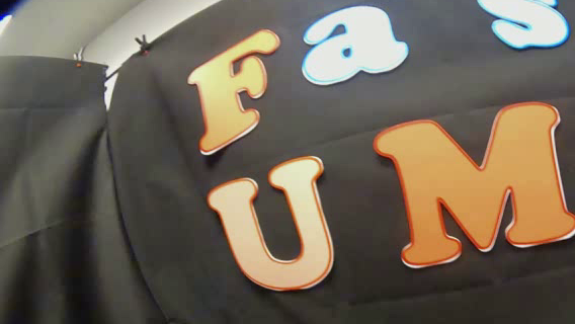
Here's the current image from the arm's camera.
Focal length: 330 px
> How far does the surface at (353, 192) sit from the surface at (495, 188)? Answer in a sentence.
The distance of the surface at (495, 188) from the surface at (353, 192) is about 291 mm.
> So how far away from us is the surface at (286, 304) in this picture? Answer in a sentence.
The camera sees the surface at (286, 304) at a depth of 737 mm.
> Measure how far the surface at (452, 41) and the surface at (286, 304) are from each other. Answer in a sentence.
The surface at (452, 41) and the surface at (286, 304) sit about 811 mm from each other.
